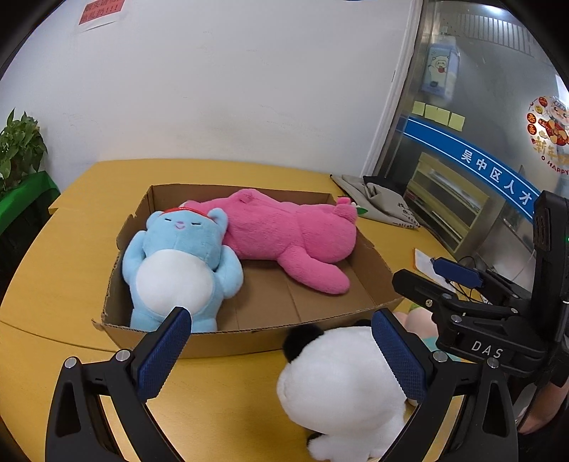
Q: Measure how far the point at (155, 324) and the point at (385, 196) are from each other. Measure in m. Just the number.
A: 0.887
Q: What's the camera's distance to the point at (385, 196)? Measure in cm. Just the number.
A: 82.4
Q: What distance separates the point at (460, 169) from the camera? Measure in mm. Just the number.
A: 647
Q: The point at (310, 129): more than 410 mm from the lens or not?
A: Yep.
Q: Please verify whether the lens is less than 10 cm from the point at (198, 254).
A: Nope.
